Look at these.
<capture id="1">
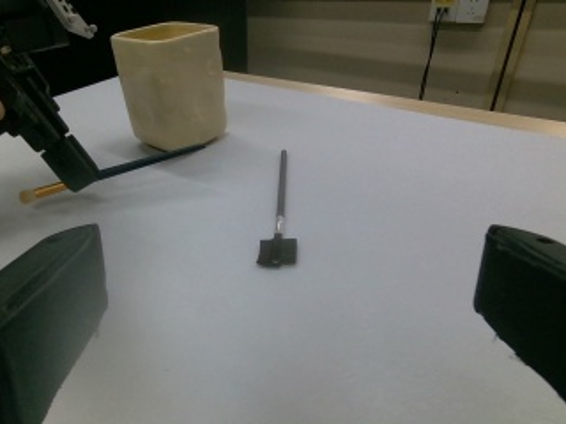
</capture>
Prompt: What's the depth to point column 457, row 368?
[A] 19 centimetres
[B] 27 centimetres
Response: A

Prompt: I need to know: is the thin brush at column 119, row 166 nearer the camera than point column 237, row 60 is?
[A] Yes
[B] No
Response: A

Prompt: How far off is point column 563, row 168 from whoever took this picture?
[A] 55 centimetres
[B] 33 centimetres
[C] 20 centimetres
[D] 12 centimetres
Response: B

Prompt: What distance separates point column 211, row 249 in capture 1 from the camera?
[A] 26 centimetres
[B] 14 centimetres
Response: A

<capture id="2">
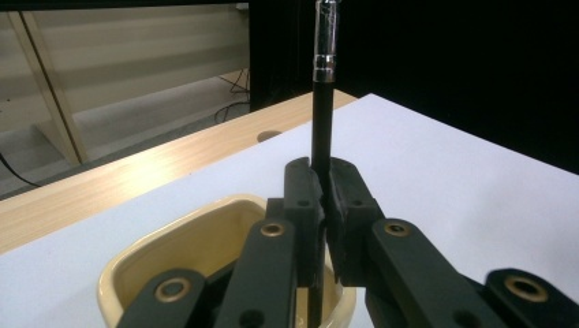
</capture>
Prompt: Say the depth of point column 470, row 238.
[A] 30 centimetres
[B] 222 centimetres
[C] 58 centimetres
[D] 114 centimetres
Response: A

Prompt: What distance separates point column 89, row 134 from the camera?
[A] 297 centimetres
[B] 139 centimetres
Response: B

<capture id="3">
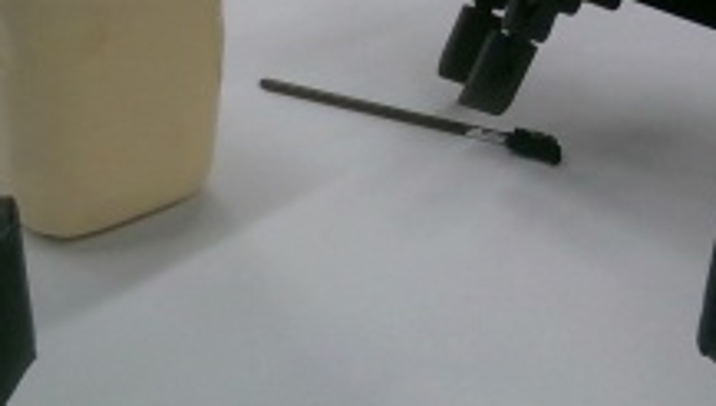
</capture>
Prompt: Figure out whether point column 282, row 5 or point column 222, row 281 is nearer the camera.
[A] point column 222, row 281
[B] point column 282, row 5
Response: A

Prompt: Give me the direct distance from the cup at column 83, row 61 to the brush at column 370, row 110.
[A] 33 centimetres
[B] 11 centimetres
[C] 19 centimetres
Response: C

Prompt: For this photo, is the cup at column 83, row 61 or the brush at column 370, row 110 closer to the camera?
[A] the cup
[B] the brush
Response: A

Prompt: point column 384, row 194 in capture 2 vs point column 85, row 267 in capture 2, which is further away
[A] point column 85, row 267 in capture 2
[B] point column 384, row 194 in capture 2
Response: B

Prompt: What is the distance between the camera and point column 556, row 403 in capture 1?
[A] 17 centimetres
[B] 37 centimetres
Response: A

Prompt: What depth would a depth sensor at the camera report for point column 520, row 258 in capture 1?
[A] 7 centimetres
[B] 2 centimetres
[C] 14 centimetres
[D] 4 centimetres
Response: A

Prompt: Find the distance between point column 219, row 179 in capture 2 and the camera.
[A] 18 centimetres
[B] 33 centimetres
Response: B

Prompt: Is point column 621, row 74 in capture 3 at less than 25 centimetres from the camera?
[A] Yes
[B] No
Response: B

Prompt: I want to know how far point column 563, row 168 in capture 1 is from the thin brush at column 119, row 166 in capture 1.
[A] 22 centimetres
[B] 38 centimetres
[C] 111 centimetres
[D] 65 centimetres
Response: B

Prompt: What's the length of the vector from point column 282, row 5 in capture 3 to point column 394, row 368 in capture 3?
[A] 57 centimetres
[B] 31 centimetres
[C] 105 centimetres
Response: B

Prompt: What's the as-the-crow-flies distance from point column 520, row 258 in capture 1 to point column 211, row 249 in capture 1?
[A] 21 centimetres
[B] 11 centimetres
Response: A

